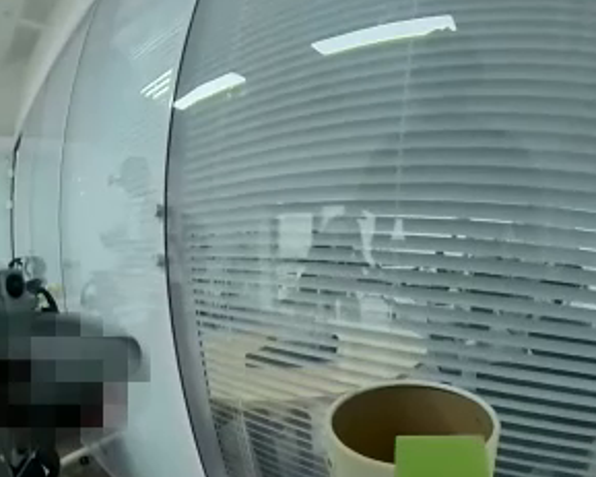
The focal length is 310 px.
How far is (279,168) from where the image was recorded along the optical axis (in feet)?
1.850

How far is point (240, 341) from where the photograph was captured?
63.0 cm

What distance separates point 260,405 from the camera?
606 mm

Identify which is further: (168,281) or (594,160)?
(168,281)

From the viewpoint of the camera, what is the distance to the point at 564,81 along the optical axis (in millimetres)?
294

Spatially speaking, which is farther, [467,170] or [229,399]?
[229,399]

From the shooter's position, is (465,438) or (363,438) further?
(363,438)

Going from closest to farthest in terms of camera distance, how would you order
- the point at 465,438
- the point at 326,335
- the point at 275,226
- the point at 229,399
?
the point at 465,438 < the point at 326,335 < the point at 275,226 < the point at 229,399

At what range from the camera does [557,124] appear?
0.973 ft

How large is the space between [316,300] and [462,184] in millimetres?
285

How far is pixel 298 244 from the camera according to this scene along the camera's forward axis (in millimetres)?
536

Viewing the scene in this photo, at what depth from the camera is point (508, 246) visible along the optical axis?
32.6 cm

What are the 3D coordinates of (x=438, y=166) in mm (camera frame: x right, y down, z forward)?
(174, -103, 393)

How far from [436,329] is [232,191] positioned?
0.447m

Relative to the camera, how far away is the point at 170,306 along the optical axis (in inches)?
29.79

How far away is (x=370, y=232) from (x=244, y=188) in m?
0.267

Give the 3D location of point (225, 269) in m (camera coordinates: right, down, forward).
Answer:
(-0.139, 0.056, 0.648)

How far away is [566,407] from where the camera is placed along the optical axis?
0.814ft

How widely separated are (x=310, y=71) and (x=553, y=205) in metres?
0.433

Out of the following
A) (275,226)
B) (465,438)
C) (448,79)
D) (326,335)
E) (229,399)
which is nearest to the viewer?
(465,438)

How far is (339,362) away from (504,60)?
1.653 feet

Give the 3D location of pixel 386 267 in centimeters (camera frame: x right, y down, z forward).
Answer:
(12.1, 3.8, 43.5)

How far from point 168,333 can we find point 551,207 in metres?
0.790
